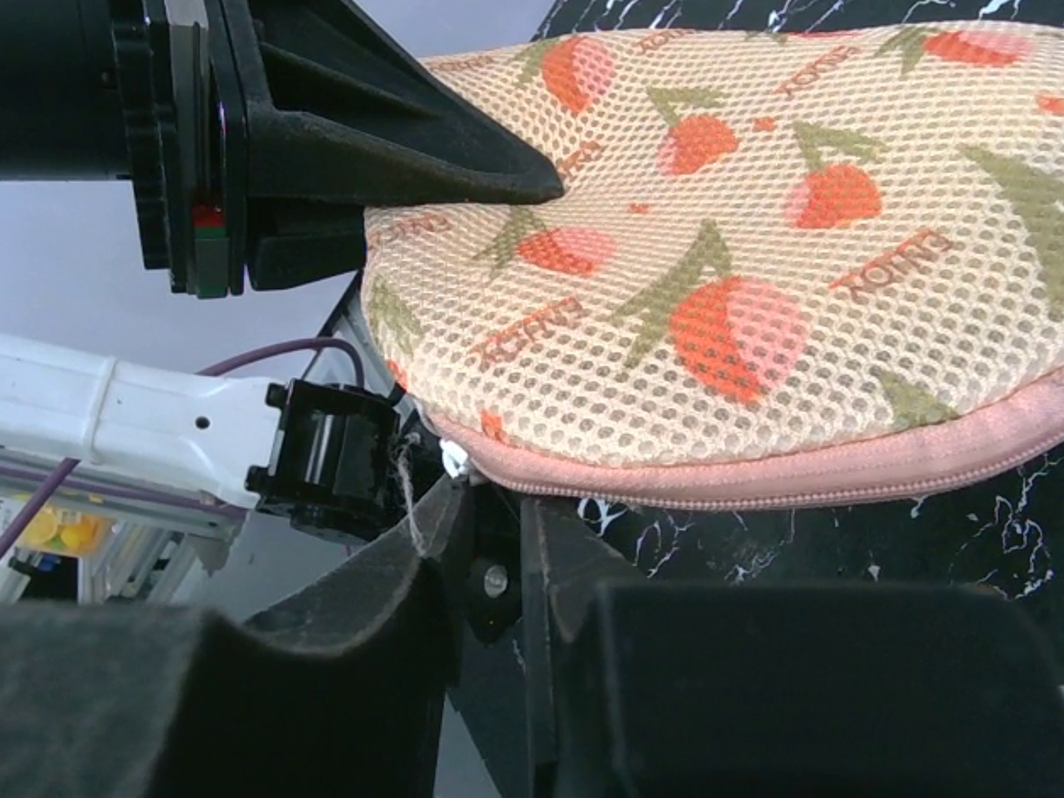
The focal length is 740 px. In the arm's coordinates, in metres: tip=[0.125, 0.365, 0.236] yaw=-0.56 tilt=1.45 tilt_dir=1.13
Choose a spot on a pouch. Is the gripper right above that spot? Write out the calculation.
Pouch: at (846, 282)
Going straight down, the gripper lands at: (906, 638)
Gap right in the image ≈ 0.071 m (as if seen from straight overhead; perspective puts the point's pixel left of the landing spot)
Gap up in the image ≈ 0.020 m
Image right, in the arm's axes = (cos(yaw), sin(yaw)) = (cos(-0.56), sin(-0.56)) = (0.847, -0.531)
Image up, in the arm's axes = (-sin(yaw), cos(yaw)) = (0.531, 0.847)
Move = gap right * image right + gap up * image up = 0.071 * (0.847, -0.531) + 0.020 * (0.531, 0.847) = (0.071, -0.021) m
Goal = tip + move = (0.125, 0.365) + (0.071, -0.021) = (0.196, 0.344) m
Distance to move = sqrt(0.071^2 + (-0.021)^2) = 0.074 m
Lined up (within 0.02 m)? 0.074 >= 0.02, so no
